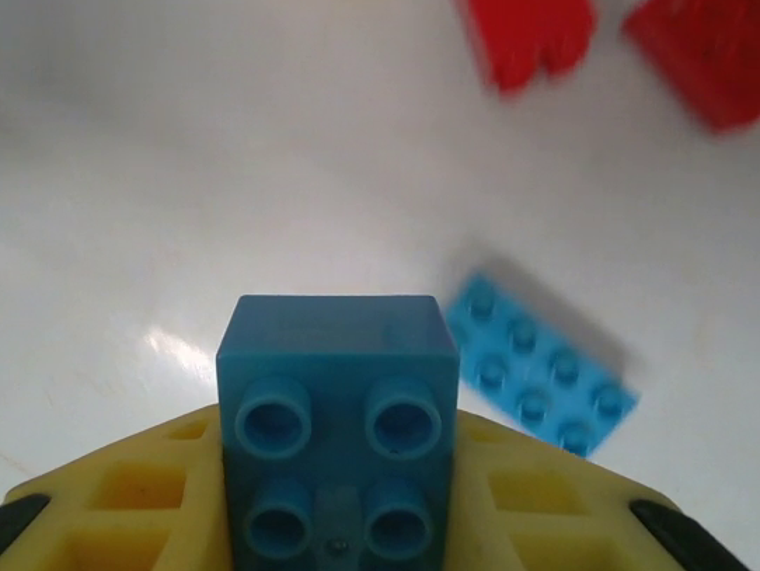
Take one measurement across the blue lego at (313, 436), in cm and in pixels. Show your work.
True size ≈ 3.1 cm
Endpoints: (223, 436), (455, 436)
Apparent size = 455 - 223 = 232 px
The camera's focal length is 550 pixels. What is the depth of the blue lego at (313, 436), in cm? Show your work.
Depth = focal length * true size / apparent size = 550 * 3.1 / 232 = 7.3 cm
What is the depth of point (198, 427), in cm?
8.4
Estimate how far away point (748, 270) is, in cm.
17.9
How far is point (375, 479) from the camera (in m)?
0.076
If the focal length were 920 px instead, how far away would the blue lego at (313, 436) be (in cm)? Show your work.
Depth = focal length * true size / apparent size = 920 * 3.1 / 232 = 12.3 cm
